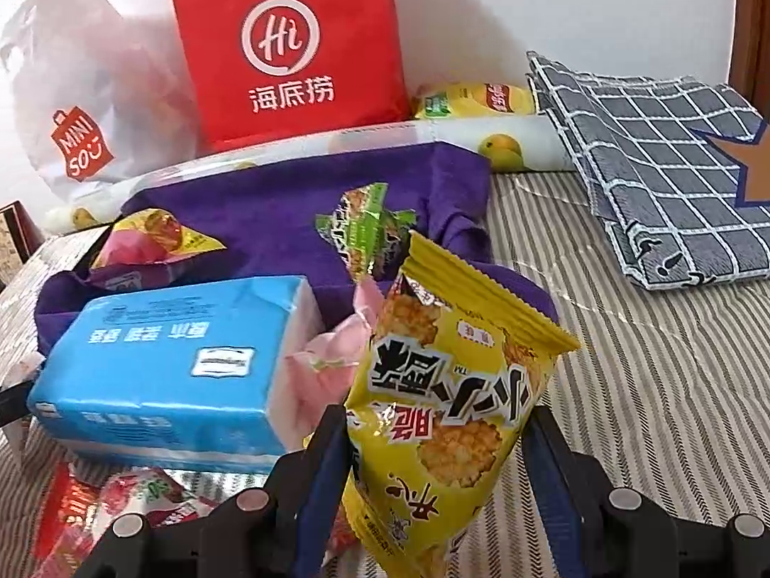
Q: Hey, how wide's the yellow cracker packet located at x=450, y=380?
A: 0.040 m
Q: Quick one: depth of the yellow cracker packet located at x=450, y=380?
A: 0.095 m
